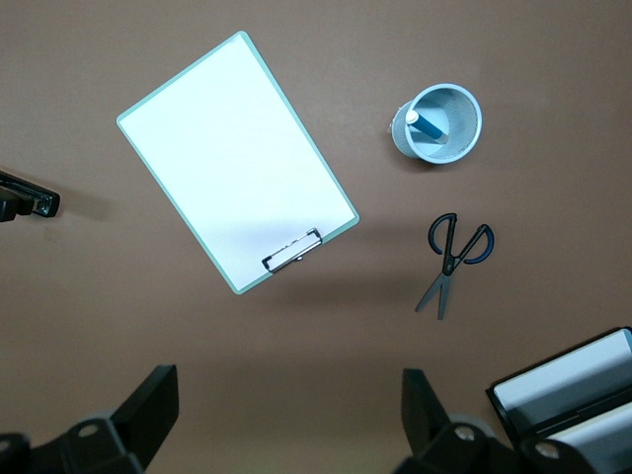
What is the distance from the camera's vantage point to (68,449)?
0.324ft

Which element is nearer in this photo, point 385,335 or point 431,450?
point 431,450

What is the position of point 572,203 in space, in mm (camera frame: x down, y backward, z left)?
(-51, -552, -370)

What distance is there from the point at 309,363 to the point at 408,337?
0.161 meters

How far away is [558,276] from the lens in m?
0.573

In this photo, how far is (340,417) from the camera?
624mm

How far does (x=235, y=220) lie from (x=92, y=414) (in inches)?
16.29

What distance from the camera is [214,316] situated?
594 millimetres

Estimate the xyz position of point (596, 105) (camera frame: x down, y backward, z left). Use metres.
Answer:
(-0.186, -0.525, -0.387)

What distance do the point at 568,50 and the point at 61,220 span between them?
76.1cm

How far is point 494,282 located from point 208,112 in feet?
1.601

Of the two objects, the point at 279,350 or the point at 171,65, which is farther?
the point at 279,350

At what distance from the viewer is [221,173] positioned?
1.804ft

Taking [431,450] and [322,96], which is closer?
[431,450]

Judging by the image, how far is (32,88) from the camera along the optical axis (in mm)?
533

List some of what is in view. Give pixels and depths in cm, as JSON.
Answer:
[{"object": "blue marker", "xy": [427, 127], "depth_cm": 46.5}]

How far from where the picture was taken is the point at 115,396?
0.623 meters

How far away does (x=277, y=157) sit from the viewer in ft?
1.787
